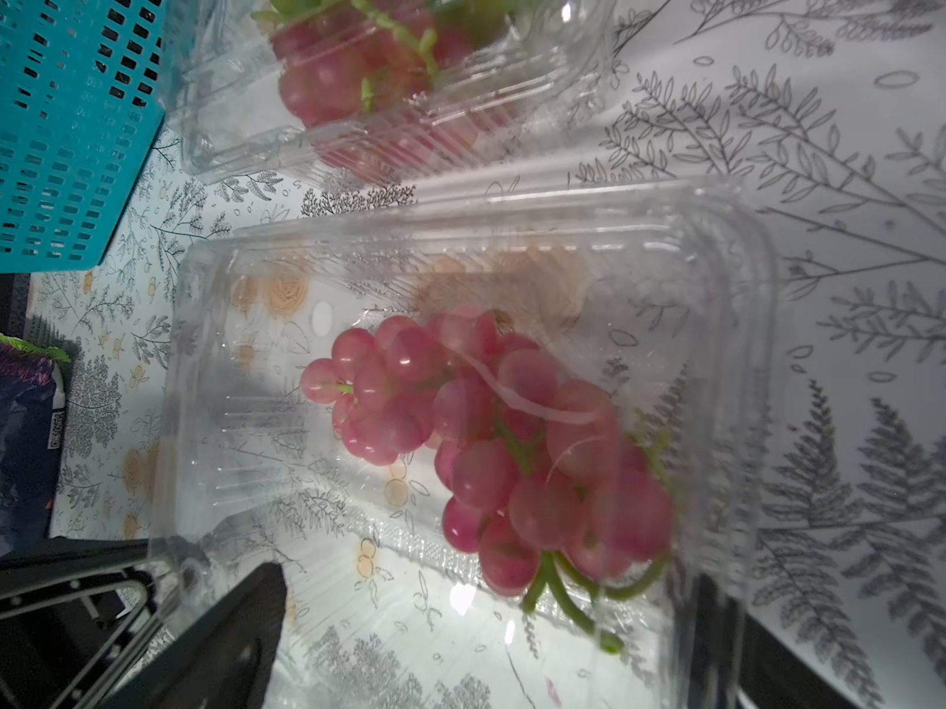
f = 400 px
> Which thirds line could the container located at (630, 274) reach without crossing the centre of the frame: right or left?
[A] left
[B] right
[B] right
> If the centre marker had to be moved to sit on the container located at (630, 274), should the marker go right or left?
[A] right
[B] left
[A] right
